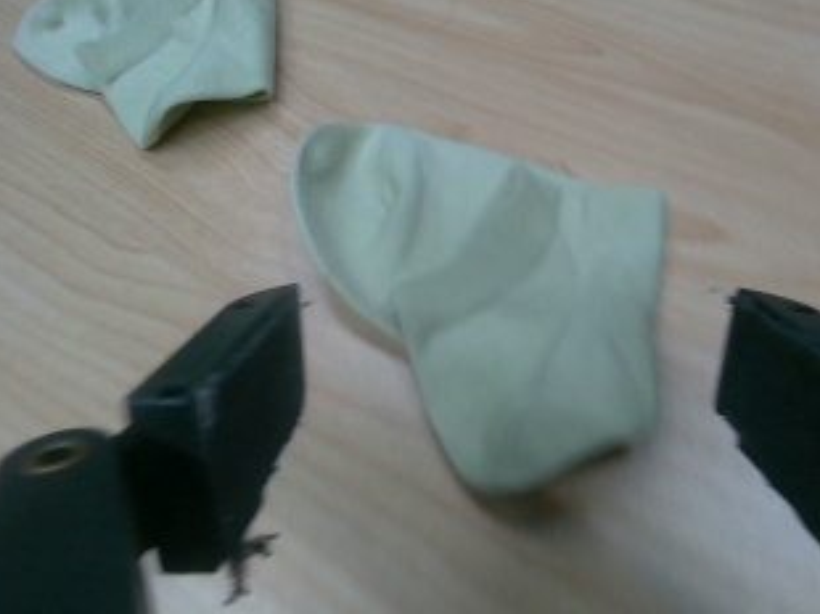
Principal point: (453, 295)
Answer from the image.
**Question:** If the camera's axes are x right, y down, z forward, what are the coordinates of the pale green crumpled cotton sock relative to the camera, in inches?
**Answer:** (0.6, 0.4, 6.6)

